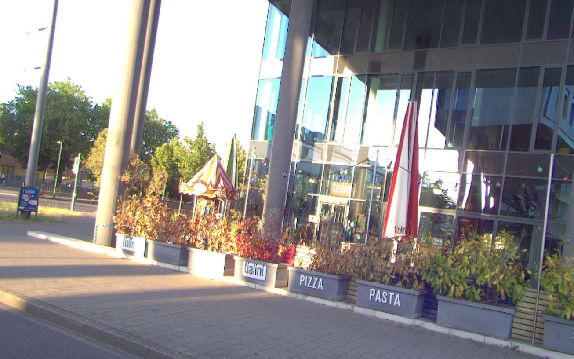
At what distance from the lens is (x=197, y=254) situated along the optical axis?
873 centimetres

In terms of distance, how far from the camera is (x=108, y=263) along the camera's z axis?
9.09 metres

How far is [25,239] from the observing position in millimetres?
11663

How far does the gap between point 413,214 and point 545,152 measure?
5925mm

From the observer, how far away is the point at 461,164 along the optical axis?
14490mm

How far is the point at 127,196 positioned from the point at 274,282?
6253 mm

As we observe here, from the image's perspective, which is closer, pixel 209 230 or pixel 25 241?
pixel 209 230

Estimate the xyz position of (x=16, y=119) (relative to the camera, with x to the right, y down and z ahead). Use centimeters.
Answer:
(-3814, -793, 6520)

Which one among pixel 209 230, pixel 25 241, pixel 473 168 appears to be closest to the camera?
pixel 209 230

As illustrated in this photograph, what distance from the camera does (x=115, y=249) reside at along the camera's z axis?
10794mm

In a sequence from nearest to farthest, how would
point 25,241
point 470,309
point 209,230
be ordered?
point 470,309
point 209,230
point 25,241

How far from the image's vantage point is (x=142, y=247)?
9.76 m

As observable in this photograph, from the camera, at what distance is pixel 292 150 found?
12.2 m

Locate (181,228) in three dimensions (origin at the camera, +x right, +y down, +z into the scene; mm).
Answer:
(-2165, 995, 9087)

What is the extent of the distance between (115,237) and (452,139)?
1111 cm

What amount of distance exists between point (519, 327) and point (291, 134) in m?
7.73

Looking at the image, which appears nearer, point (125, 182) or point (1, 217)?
point (125, 182)

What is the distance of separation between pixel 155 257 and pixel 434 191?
6998cm

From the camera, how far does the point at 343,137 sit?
17.2 meters

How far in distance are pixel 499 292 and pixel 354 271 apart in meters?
2.20

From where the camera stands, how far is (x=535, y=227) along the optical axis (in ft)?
42.5

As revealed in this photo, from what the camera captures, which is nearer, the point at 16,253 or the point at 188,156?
the point at 16,253

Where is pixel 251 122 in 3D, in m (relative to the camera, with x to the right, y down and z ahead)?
(-1.55, -2.42, 19.78)
